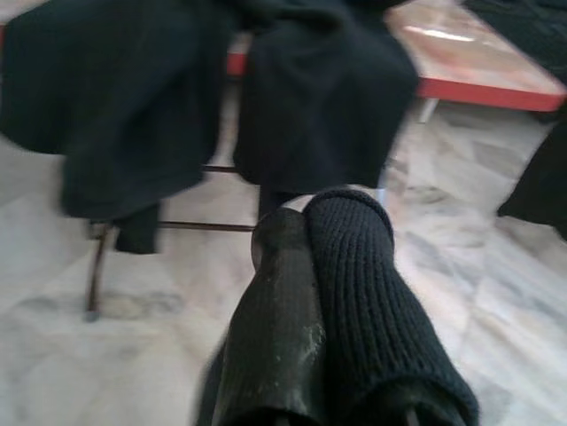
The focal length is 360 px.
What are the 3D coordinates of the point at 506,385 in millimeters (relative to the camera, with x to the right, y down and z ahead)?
(544, 411, 858)

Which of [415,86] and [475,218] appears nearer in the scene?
[415,86]

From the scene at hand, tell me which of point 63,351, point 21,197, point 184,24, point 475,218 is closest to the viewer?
point 184,24

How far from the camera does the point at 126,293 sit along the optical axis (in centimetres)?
88.2

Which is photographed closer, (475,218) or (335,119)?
(335,119)

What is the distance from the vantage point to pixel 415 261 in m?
1.083

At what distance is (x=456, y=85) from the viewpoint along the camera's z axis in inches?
11.98

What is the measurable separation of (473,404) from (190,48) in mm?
246

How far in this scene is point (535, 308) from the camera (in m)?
1.020

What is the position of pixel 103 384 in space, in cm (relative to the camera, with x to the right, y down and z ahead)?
(-38.7, 36.4, 76.6)

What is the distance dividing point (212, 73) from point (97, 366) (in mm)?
774

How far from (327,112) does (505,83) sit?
184mm

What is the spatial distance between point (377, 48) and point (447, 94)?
10.7 centimetres

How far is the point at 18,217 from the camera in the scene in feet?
3.214

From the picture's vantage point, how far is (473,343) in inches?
36.16

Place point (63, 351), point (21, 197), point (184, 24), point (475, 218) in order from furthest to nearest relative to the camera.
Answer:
point (475, 218) → point (21, 197) → point (63, 351) → point (184, 24)

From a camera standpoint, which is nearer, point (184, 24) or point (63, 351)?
point (184, 24)

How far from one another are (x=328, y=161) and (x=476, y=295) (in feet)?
3.171

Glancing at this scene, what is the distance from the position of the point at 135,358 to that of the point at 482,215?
3.955 feet

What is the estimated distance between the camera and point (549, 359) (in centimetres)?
91.7

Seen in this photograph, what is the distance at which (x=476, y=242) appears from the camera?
1.176 m

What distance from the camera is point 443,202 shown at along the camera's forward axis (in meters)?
1.301

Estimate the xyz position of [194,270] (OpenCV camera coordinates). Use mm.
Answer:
(-233, 145, 948)
